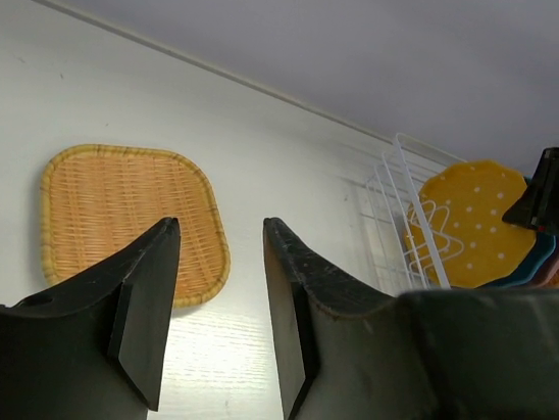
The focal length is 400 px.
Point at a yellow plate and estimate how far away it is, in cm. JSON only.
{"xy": [467, 199], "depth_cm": 59.2}
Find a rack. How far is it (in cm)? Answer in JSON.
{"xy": [397, 179], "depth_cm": 76.6}
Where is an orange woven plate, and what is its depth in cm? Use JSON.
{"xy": [104, 192], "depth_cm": 43.7}
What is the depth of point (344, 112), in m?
0.81
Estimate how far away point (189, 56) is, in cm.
69.5
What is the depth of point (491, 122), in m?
0.84
